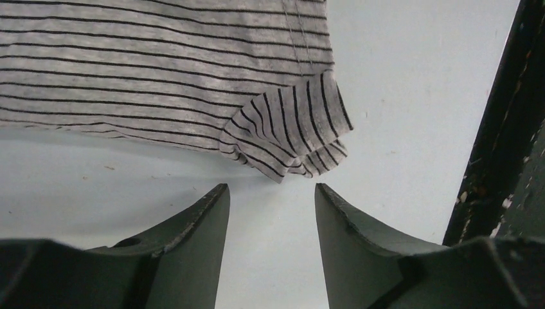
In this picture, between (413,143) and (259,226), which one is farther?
(259,226)

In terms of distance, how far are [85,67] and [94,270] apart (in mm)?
128

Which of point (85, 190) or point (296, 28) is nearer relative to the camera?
point (296, 28)

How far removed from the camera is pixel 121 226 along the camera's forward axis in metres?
0.18

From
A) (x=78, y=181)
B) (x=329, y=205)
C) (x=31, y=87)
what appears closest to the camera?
(x=329, y=205)

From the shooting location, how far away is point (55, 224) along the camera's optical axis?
0.18 m

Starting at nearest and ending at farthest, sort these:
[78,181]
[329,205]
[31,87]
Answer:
1. [329,205]
2. [31,87]
3. [78,181]

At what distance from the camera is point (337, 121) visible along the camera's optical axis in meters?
0.14

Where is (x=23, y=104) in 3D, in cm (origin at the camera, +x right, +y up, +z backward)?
(-13.2, 2.6, -14.3)

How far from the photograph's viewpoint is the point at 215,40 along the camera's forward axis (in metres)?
0.13

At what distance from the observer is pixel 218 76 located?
5.39 inches

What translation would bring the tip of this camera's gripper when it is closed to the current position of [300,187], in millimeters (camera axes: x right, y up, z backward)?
(18, -2, -26)

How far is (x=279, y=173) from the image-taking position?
0.511ft

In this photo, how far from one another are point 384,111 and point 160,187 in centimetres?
14.1

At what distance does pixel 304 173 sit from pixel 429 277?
0.397 feet

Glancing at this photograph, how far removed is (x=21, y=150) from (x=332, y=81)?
178mm

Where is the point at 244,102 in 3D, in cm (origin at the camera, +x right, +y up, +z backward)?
(-1.5, 2.7, -14.2)

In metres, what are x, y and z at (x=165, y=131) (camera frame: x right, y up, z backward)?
(-0.059, 0.013, -0.150)

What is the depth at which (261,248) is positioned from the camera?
195 mm

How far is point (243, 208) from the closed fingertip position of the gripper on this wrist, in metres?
0.04

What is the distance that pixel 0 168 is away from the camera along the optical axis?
0.530 ft

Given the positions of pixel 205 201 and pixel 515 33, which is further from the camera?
pixel 515 33

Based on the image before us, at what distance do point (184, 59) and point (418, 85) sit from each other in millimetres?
124

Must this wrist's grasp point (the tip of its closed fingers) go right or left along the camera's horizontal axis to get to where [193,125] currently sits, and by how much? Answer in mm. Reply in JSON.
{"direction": "left", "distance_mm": 42}

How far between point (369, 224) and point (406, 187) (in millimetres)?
104

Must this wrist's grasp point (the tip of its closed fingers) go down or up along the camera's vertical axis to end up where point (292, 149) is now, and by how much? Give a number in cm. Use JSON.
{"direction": "up", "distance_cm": 2.2}

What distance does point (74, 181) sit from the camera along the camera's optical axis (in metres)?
0.17
